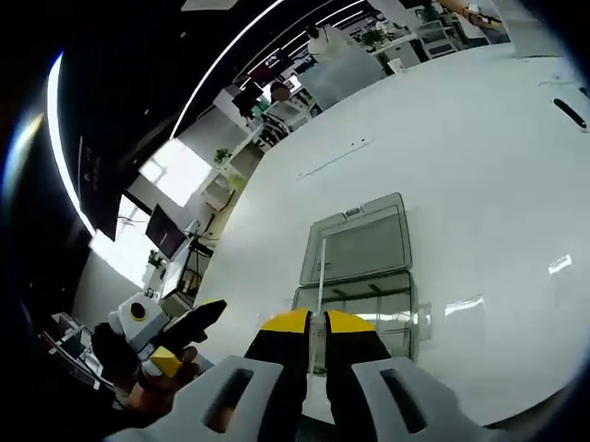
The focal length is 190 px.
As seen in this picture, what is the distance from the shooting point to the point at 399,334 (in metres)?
0.18

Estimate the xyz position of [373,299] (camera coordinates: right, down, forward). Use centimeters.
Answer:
(8.2, 9.7, 23.2)

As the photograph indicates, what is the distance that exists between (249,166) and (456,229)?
428.1 cm

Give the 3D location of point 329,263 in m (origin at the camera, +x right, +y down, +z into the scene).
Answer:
(0.028, 0.058, 0.285)

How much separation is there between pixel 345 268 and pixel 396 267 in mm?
84

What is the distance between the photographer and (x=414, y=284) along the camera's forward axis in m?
0.21

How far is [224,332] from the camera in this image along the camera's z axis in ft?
1.32

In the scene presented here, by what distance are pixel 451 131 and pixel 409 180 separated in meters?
0.16

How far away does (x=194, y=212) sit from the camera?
167.26 inches

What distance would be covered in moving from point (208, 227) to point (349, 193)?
4.82m

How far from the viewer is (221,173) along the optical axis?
3.84 metres

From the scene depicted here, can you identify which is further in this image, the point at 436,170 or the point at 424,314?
the point at 436,170

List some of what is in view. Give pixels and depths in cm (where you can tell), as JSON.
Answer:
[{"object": "clear fixture", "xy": [369, 309]}, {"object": "grey flat panel", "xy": [359, 244], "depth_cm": 28.1}, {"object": "thin clear divider", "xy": [321, 277]}, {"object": "white table", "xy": [480, 166]}]

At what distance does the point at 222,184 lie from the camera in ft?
14.10

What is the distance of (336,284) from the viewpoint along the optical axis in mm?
246

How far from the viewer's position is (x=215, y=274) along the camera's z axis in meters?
0.64

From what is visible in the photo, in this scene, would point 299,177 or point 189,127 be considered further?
point 189,127
